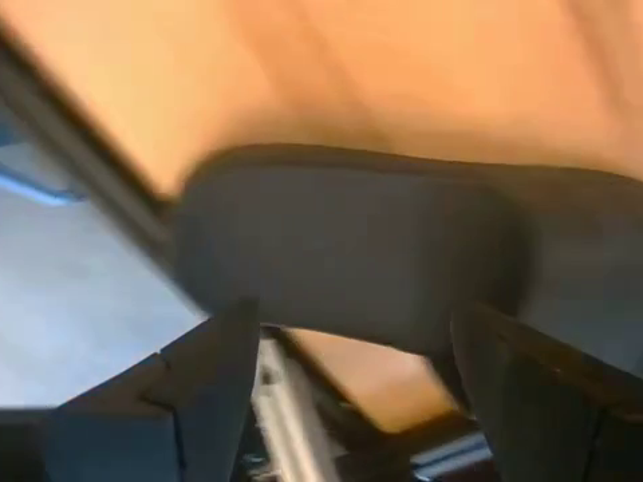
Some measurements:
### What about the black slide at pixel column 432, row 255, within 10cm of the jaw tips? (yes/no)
Yes.

